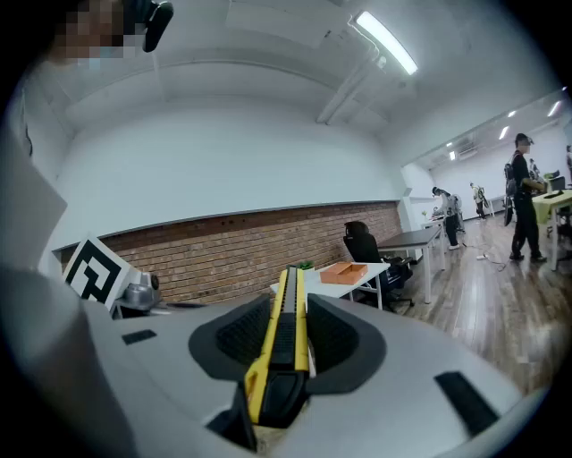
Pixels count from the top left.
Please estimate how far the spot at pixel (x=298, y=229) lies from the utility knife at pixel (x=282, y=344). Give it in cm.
139.3
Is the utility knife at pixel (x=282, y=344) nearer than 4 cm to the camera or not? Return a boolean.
False
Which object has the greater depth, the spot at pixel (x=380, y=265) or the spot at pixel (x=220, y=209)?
spot at pixel (x=220, y=209)
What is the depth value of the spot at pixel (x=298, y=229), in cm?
146.8
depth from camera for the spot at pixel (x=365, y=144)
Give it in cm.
222.2
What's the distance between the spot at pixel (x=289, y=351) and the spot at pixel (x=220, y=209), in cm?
118.7
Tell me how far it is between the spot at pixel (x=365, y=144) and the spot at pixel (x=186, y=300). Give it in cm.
358.5
